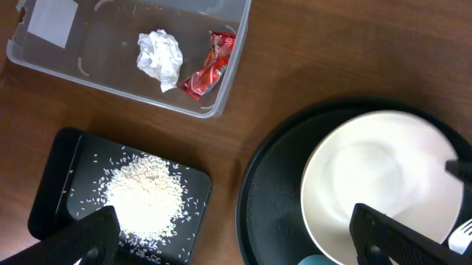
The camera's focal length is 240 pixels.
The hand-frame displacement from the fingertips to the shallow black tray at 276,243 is 6.1 cm right, 24.4 cm down and 18.7 cm forward.
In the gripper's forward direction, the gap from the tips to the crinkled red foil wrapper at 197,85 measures 29.4 cm.
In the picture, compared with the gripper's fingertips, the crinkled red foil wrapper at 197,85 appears higher.
